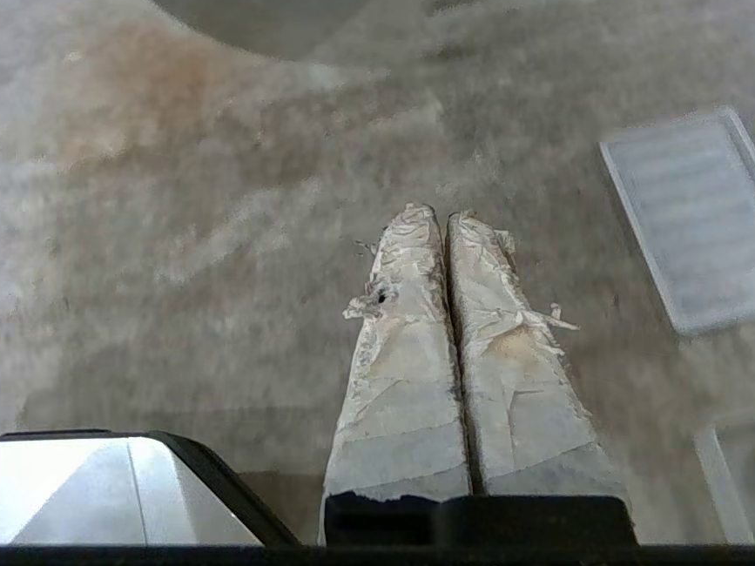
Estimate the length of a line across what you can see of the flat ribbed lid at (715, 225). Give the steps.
True span: about 27.1 cm
Edges: (671, 120), (754, 317)
Apparent span = sqrt((754 - 671)^2 + (317 - 120)^2) = 214 px
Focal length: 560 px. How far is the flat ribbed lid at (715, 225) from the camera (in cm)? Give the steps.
Distance from the camera = focal length * true span / apparent span = 560 * 27.1 / 214 = 70.9 cm
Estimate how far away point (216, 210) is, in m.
0.768
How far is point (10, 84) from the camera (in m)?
0.884
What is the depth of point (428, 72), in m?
0.807
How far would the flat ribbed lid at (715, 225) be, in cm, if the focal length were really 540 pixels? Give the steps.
Distance from the camera = focal length * true span / apparent span = 540 * 27.1 / 214 = 68.4 cm
